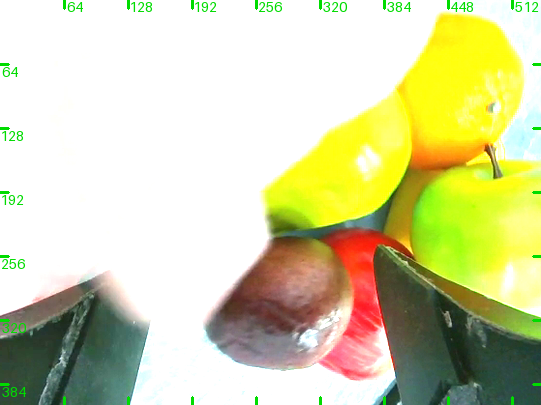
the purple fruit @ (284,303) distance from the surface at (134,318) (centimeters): 5.1
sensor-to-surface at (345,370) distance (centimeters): 18.4
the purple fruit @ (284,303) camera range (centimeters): 13.6
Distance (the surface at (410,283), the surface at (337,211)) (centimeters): 5.1
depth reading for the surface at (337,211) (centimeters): 15.5
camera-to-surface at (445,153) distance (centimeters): 17.8
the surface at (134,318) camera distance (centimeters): 12.2
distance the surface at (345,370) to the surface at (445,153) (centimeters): 11.6
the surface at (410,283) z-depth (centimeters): 11.0
